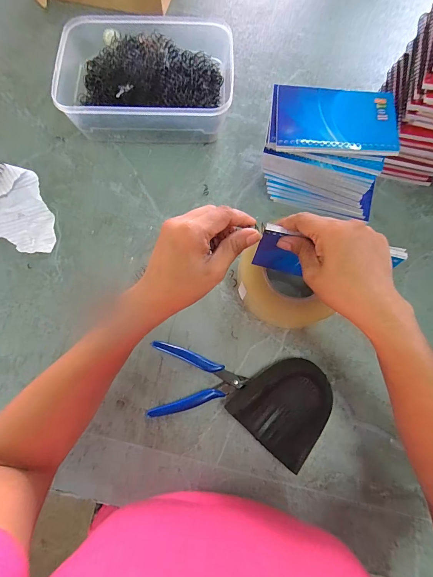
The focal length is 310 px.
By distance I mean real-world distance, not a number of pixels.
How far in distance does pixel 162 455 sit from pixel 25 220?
0.352m

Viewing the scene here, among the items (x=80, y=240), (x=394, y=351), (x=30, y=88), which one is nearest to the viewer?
(x=394, y=351)

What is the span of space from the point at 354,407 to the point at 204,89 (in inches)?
18.79

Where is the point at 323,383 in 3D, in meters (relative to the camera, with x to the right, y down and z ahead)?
(0.123, 0.109, 0.352)

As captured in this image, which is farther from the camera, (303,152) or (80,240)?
(80,240)

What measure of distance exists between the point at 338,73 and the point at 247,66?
0.149 m

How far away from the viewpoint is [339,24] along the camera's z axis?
543 millimetres

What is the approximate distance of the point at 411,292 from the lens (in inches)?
15.55

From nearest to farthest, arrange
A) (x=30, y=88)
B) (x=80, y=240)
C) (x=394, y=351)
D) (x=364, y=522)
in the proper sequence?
(x=394, y=351) < (x=364, y=522) < (x=80, y=240) < (x=30, y=88)

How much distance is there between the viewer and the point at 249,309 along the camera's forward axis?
39.2 centimetres

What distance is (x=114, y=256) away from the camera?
1.360ft

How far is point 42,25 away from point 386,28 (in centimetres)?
58.8

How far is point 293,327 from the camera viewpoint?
38.9cm

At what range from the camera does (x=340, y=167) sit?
1.163 ft

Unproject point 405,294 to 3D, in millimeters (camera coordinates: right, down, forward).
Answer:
(244, 7, 396)

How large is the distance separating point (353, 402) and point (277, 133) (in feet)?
1.063

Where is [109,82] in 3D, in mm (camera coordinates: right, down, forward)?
(-149, -288, 429)

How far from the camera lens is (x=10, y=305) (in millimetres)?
396

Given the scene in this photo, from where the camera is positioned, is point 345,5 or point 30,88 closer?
point 30,88

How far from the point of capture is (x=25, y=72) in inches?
19.92

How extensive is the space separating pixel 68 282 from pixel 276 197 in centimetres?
30.5

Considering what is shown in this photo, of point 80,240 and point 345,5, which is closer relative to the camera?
point 80,240

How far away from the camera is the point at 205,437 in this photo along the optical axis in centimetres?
35.8
